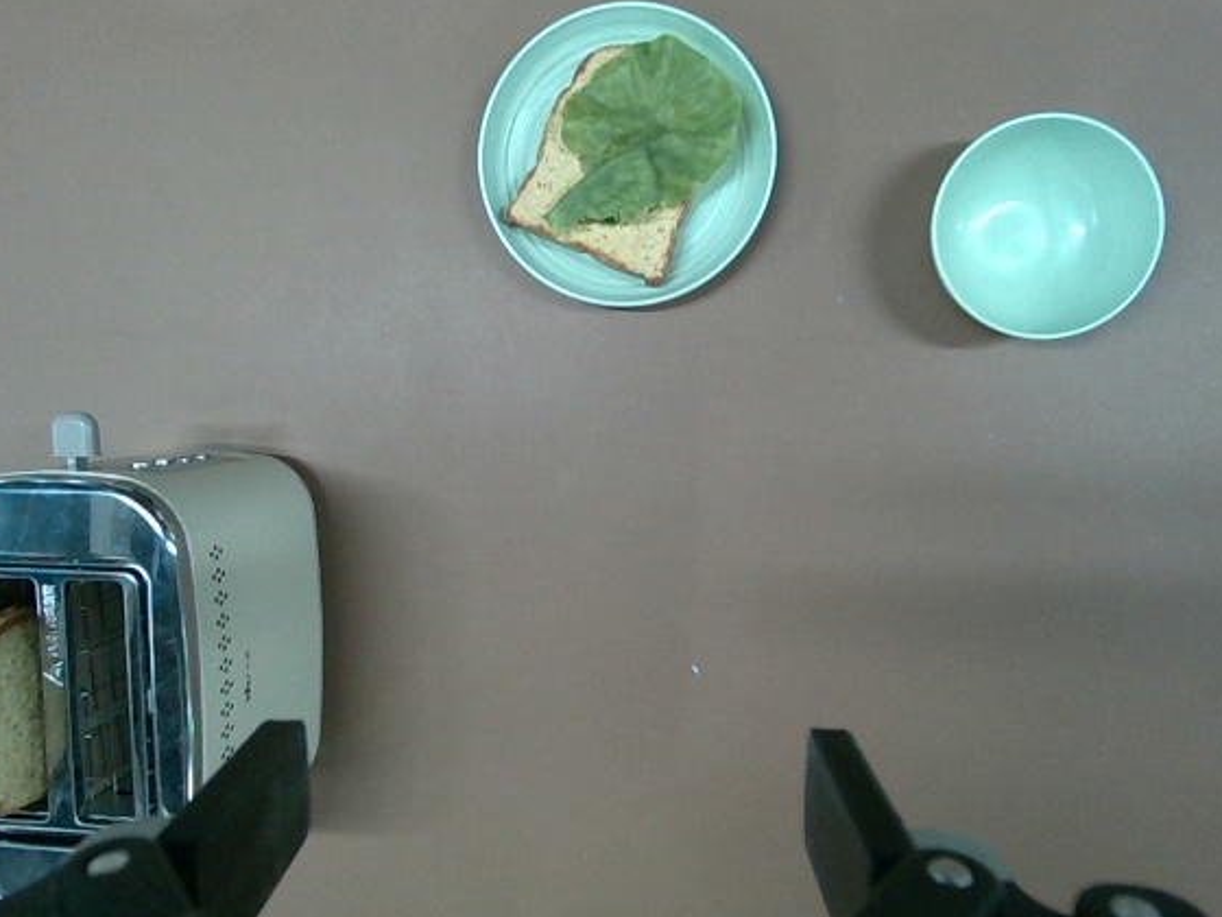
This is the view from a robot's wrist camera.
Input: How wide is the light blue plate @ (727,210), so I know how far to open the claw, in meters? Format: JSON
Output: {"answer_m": 0.198}
